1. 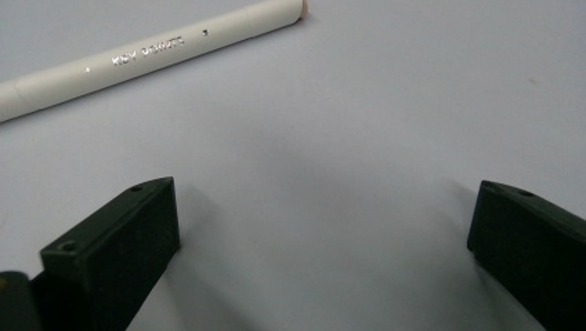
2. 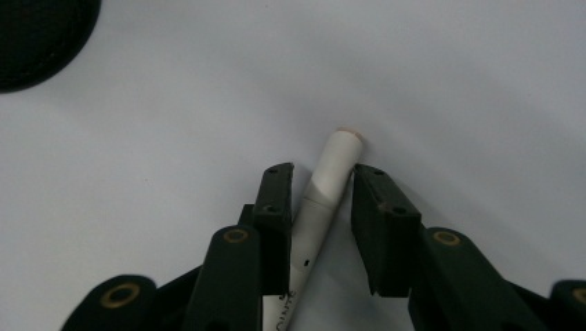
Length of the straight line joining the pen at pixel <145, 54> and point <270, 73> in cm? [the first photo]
5.0 centimetres
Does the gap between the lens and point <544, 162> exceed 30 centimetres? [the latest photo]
nope
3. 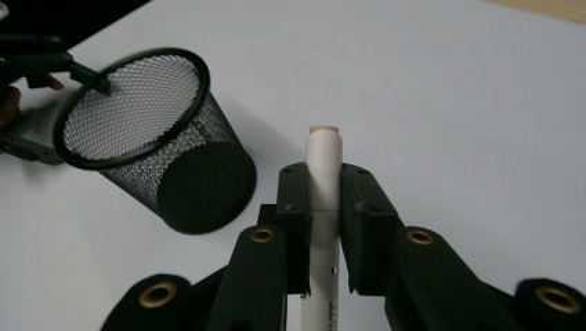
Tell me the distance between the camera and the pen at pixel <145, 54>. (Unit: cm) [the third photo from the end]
11.8 centimetres
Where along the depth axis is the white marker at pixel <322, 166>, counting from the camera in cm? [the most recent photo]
9.3 centimetres
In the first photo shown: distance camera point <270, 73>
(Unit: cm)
12.6 centimetres
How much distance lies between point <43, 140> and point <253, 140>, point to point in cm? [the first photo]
7.9 centimetres
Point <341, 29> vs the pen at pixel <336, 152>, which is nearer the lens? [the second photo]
the pen at pixel <336, 152>
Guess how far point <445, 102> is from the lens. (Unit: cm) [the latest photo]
24.1 centimetres
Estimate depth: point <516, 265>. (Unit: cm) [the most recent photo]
16.9 centimetres
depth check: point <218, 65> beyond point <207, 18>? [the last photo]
nope
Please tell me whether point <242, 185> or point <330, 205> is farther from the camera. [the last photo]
point <242, 185>
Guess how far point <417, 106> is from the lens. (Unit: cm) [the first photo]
11.9 centimetres
